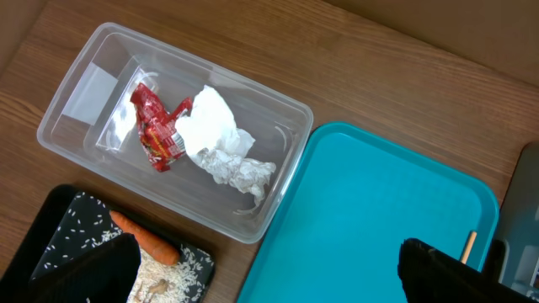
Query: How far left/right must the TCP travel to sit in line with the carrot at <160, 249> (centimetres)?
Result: left: 16.1cm
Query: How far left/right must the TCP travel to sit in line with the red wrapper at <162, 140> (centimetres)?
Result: left: 16.2cm
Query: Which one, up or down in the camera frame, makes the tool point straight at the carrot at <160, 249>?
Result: down
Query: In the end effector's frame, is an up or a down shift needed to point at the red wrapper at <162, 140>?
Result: down
